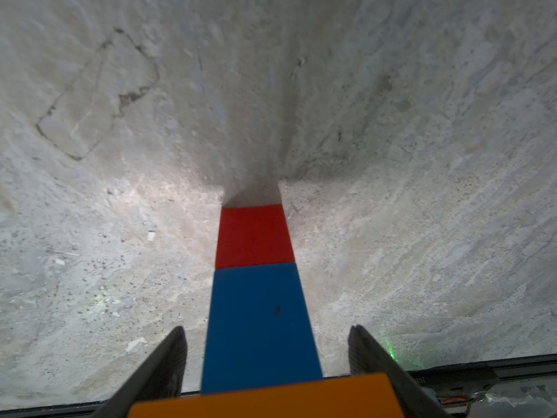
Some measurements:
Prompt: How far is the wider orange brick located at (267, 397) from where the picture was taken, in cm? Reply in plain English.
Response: In camera coordinates, the wider orange brick located at (267, 397) has a depth of 5.6 centimetres.

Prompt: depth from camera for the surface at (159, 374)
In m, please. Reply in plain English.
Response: The camera is separated from the surface at (159, 374) by 0.080 metres.

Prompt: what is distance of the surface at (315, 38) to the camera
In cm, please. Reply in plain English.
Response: The surface at (315, 38) appears at a camera distance of 8.8 centimetres.

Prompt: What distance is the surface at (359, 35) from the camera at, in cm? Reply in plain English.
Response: The camera sees the surface at (359, 35) at a depth of 9.0 centimetres.

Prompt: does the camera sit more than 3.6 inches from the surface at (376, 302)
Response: yes

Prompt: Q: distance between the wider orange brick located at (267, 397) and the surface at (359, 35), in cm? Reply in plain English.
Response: A straight line from the wider orange brick located at (267, 397) to the surface at (359, 35) would be 11.3 centimetres long.

